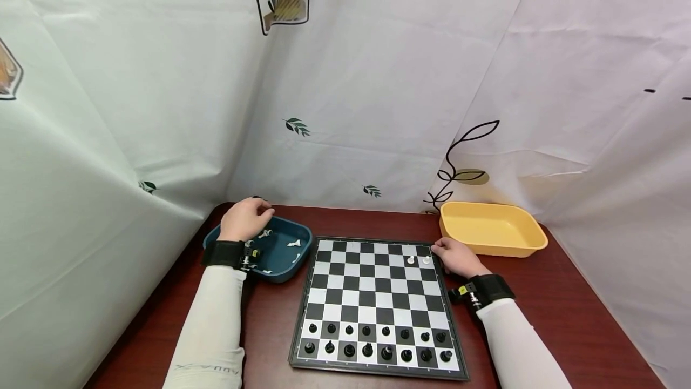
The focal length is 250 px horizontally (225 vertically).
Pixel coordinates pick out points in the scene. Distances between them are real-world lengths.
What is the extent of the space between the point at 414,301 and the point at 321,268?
0.22 metres

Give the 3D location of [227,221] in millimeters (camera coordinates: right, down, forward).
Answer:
(-241, 60, 514)

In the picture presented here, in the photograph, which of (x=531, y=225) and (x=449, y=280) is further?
(x=531, y=225)

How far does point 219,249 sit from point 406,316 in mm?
392

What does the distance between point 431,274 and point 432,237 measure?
0.427ft

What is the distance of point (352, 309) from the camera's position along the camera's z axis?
512 millimetres

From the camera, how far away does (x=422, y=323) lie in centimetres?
49.1

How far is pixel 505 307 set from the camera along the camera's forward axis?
458mm

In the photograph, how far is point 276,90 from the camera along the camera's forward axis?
0.51 m

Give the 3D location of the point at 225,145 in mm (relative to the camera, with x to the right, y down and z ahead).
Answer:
(-258, -118, 539)

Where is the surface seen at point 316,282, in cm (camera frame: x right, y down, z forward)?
(-6.4, 21.6, 55.9)

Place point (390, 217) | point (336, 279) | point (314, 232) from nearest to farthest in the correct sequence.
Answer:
1. point (336, 279)
2. point (314, 232)
3. point (390, 217)

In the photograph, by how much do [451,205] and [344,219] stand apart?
310mm

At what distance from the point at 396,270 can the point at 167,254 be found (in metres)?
0.50

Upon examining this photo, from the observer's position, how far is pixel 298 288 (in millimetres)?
548

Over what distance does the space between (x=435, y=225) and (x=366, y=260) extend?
26.0cm

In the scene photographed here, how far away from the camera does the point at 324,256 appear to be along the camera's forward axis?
613mm

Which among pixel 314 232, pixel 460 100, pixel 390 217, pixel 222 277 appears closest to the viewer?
pixel 222 277

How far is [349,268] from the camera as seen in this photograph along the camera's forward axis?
0.59 metres

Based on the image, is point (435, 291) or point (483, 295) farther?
point (435, 291)

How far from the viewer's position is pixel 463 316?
0.52 meters

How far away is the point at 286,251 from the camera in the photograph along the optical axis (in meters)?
0.64

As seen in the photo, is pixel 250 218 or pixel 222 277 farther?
pixel 250 218
